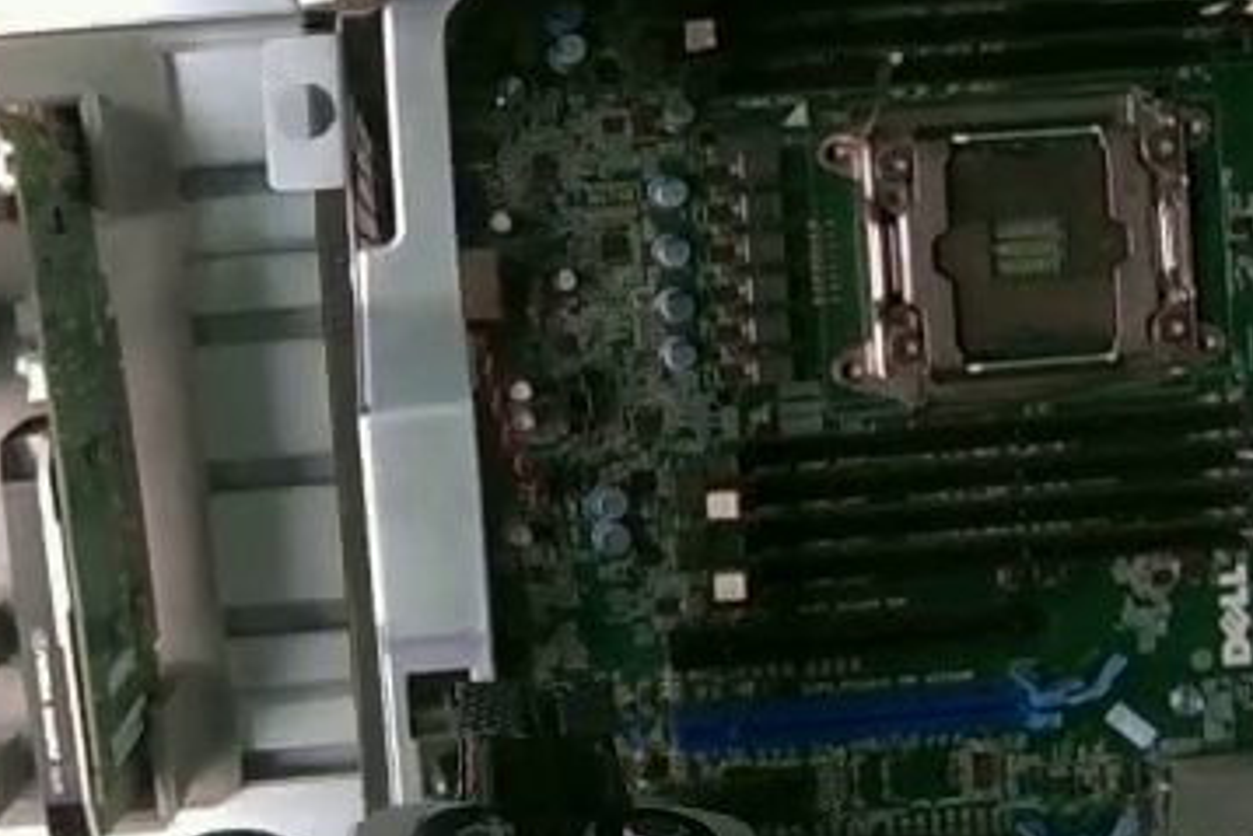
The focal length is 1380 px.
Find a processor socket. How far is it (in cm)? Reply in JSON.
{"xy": [1027, 222], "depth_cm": 35.4}
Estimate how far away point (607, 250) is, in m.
0.35
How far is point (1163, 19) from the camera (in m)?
0.35
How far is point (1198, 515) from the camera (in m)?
0.36
